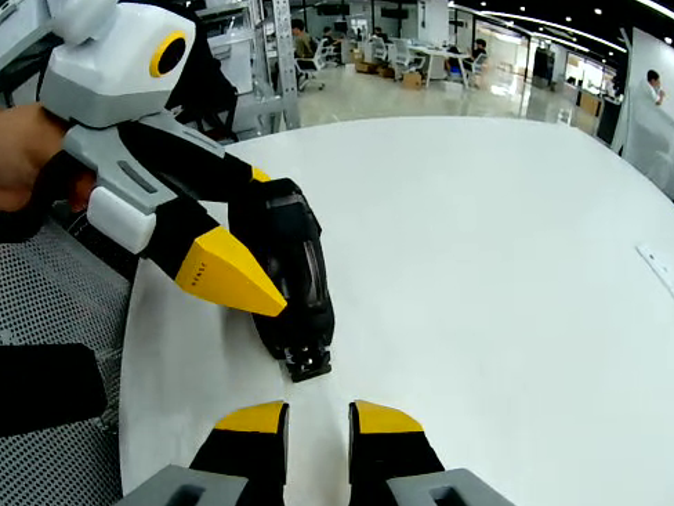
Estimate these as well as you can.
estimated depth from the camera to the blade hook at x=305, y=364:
159 mm
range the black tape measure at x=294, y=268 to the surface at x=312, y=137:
363 mm
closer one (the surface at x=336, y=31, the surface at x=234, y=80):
the surface at x=234, y=80
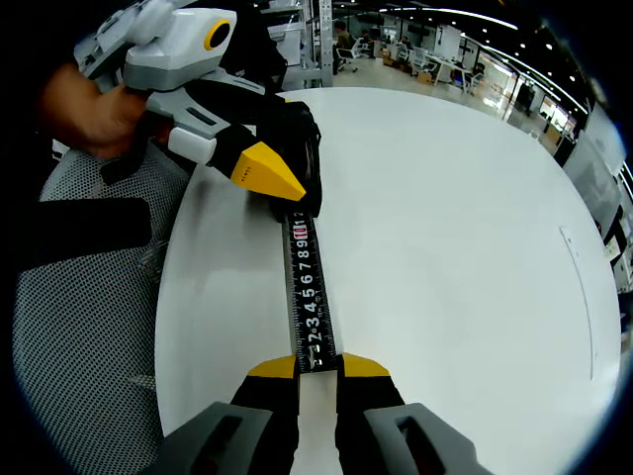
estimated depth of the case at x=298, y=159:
149 mm
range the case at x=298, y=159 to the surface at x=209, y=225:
108 mm
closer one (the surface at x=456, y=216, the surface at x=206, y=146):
the surface at x=206, y=146
